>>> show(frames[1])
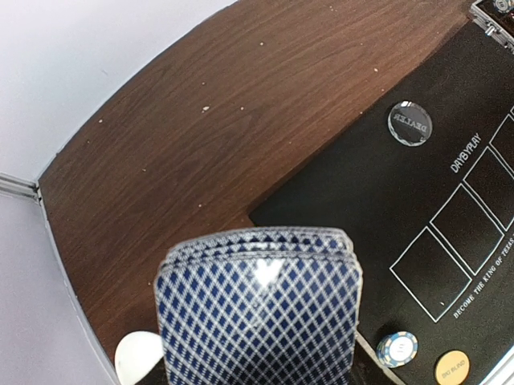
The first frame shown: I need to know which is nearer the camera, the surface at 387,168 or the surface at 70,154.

the surface at 387,168

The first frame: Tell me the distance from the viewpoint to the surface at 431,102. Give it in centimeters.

~30.7 cm

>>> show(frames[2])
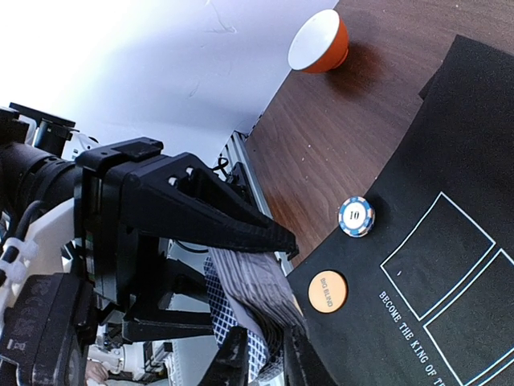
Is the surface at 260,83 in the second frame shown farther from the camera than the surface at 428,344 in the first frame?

yes

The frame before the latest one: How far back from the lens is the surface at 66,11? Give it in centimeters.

~25.1 cm

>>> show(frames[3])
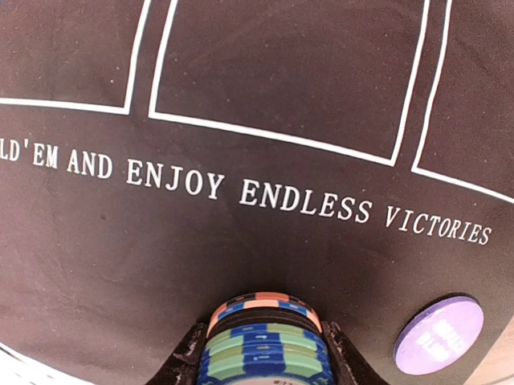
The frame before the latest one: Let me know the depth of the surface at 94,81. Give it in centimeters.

~49.6 cm

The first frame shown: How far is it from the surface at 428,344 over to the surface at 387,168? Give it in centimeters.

~22.2 cm

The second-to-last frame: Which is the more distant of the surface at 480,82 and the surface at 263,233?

the surface at 480,82

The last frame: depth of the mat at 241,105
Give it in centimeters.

~6.8 cm

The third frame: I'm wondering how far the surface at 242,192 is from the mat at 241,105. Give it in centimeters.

~2.4 cm

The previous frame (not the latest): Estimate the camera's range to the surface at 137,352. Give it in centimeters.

~79.8 cm

